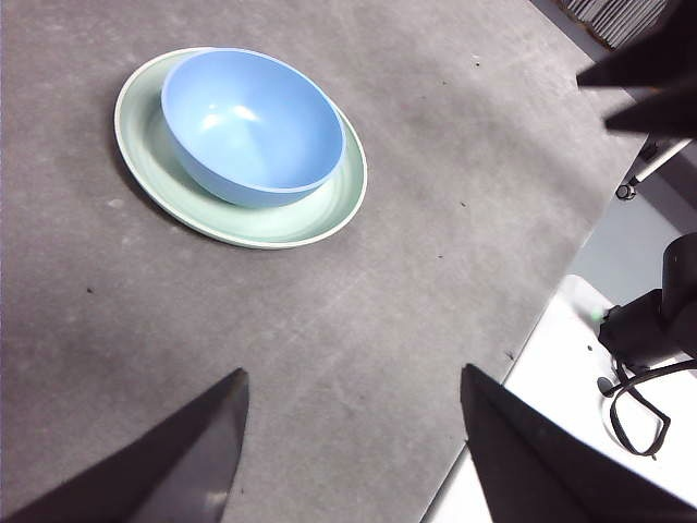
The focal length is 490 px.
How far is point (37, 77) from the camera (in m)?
0.371
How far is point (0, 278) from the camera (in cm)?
29.2
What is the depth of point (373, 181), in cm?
47.2
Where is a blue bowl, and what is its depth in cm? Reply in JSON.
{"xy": [257, 133], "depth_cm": 43.4}
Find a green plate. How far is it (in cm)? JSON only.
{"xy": [303, 222], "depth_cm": 40.6}
